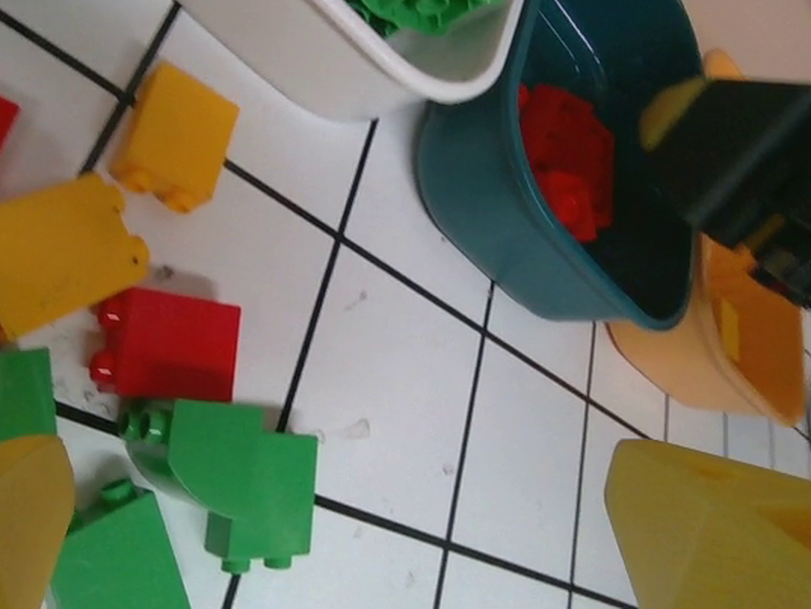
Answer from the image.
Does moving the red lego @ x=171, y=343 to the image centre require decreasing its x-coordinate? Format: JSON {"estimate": "no"}
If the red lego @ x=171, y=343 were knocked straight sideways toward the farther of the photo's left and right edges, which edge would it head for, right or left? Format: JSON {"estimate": "right"}
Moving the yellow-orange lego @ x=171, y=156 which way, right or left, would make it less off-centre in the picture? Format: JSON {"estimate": "right"}
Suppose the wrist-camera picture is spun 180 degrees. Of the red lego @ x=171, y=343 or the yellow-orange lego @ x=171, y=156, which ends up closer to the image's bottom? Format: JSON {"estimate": "the yellow-orange lego"}
